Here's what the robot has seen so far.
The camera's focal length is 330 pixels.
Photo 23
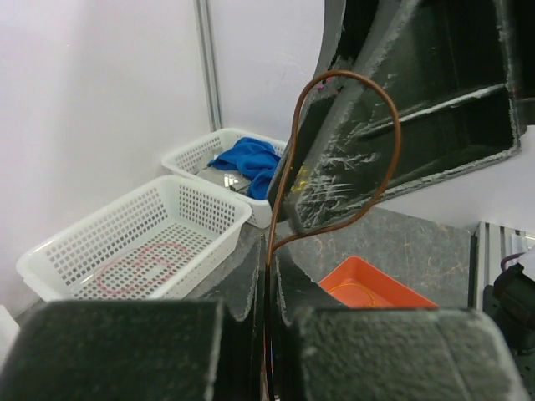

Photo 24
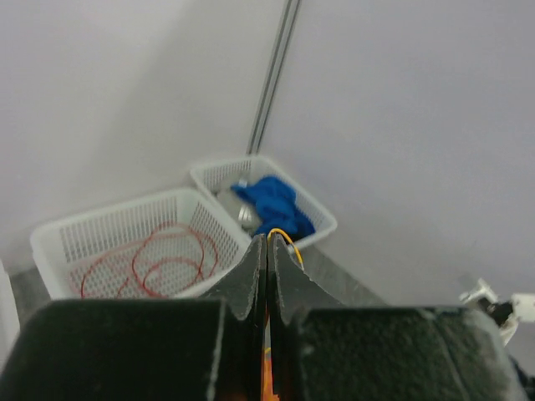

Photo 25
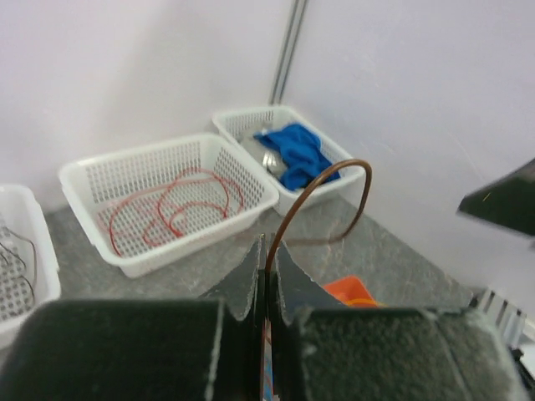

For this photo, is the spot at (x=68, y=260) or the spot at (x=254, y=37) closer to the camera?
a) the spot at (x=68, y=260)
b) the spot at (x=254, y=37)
a)
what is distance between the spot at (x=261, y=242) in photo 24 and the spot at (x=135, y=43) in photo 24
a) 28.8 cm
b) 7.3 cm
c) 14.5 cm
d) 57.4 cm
d)
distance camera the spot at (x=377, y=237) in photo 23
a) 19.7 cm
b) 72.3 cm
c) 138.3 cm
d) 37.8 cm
b)
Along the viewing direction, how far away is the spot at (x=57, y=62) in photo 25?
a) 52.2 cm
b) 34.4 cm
a)
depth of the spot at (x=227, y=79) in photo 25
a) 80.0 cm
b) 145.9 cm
a)
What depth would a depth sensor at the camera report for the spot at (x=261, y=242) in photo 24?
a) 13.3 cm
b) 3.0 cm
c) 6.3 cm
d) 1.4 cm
a)
